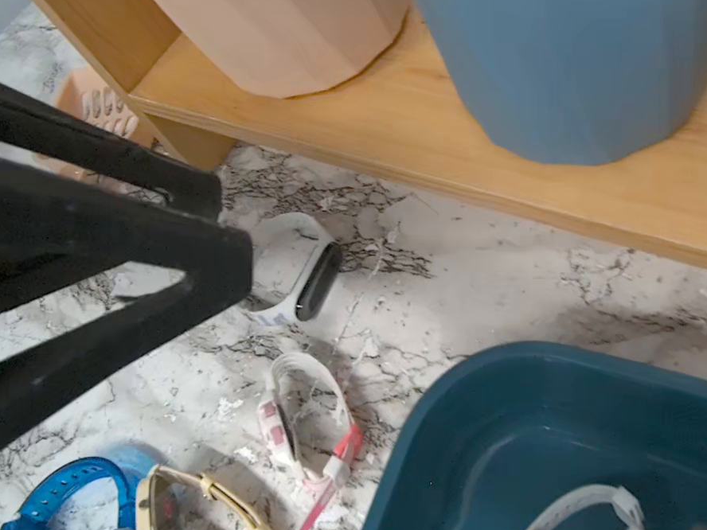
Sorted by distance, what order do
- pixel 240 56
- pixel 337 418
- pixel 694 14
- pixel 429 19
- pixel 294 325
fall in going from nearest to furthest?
pixel 694 14 < pixel 429 19 < pixel 240 56 < pixel 337 418 < pixel 294 325

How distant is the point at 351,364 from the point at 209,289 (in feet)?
0.56

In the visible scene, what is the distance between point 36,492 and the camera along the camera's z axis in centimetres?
30.0

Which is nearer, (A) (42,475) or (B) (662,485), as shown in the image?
(B) (662,485)

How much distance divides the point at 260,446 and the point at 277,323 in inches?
2.41

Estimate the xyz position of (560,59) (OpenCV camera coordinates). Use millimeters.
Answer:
(62, -58, 152)

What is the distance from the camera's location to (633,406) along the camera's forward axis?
18.2cm

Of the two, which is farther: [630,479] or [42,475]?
[42,475]

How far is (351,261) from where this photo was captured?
0.32 metres

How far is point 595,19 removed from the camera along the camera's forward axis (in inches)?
5.34

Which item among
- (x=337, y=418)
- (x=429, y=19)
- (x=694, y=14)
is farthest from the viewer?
(x=337, y=418)

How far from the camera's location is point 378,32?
10.29 inches

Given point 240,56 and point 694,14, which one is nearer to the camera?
point 694,14

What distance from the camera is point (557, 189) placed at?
0.20 meters

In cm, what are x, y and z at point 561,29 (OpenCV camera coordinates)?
(5.9, -6.2, 14.2)

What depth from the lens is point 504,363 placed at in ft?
0.62

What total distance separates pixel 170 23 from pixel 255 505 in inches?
10.12

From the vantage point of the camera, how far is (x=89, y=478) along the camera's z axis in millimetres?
311

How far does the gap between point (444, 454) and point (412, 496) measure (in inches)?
0.91

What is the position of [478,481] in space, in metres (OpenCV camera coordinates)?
(0.055, 0.088, 0.227)

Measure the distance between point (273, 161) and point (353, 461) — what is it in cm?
20.4

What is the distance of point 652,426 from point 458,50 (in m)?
0.15

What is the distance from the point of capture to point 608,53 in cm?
14.5
